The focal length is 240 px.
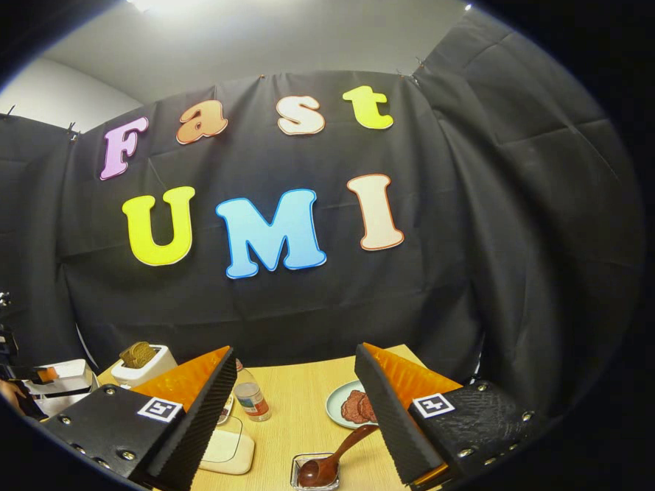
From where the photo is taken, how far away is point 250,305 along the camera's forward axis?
76.7cm

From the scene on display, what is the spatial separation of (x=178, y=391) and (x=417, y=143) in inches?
42.42

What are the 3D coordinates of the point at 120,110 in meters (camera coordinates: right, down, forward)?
(-1.855, -1.494, 1.197)

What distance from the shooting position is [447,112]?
81.7 cm

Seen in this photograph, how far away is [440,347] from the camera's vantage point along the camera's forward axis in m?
0.765

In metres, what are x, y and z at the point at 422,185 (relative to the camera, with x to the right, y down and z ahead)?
(0.378, -0.261, 0.855)

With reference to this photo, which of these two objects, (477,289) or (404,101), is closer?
(477,289)

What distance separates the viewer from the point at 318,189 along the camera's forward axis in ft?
2.676

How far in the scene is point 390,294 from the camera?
80.5 centimetres

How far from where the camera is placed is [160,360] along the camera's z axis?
0.460m

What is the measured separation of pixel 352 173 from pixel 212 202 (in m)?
0.519

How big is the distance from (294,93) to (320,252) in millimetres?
789

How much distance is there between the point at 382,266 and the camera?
2.668ft

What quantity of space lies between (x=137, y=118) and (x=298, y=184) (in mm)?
888

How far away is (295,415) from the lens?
0.425 meters

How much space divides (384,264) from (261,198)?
500 mm

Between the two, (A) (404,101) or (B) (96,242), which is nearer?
(B) (96,242)

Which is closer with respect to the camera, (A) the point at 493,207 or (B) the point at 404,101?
(A) the point at 493,207

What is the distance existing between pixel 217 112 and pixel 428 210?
0.952 metres

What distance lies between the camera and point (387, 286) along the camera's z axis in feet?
2.649

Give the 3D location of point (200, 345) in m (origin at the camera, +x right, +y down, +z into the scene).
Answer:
(-0.470, 0.437, 0.734)
